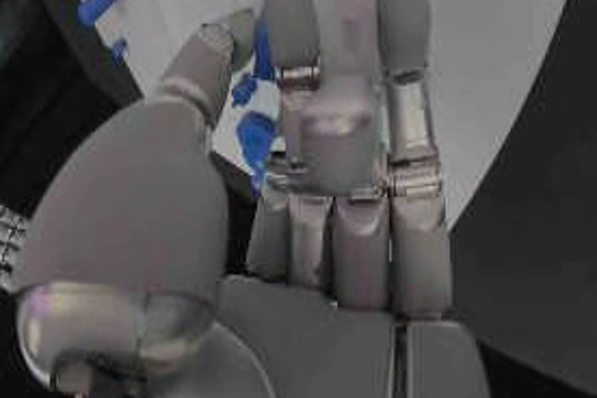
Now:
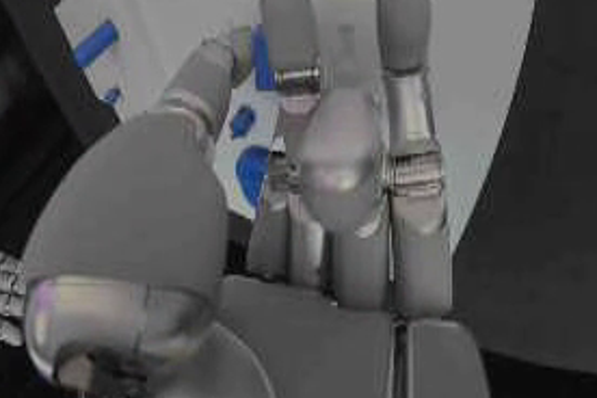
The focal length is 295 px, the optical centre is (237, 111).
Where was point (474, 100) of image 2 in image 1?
[477, 115]
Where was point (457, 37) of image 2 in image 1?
[467, 52]
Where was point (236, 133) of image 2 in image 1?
[238, 101]
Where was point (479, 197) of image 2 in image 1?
[472, 202]
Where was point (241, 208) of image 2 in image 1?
[242, 165]
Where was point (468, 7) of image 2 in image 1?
[482, 25]
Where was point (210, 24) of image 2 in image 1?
out of view
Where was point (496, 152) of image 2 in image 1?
[493, 166]
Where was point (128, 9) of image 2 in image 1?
out of view
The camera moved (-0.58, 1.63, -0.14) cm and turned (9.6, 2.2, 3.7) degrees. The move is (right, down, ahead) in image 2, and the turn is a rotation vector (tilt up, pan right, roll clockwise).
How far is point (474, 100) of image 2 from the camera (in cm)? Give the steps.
Match in image 1: (477, 115)
Lens distortion: too large to triangulate
Depth by eye ≈ 10.7 cm
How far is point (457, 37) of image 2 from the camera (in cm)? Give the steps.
Match in image 1: (467, 52)
Lens distortion: too large to triangulate
Depth by eye ≈ 9.9 cm
